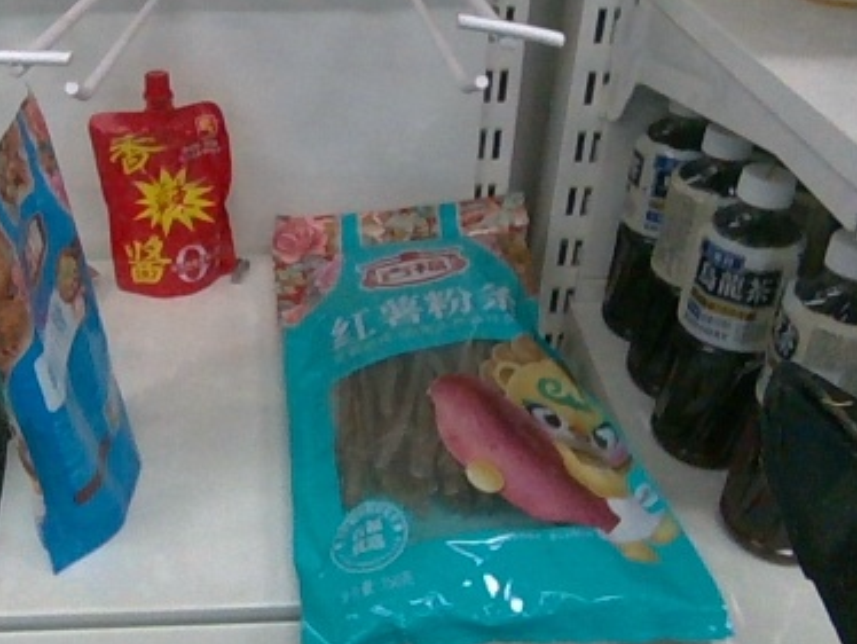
sideways offset of the noodle packet located at (x=475, y=509) from fingertips - right by 9 cm
forward distance from the fingertips along the approach axis to the noodle packet located at (x=475, y=509) - 25 cm
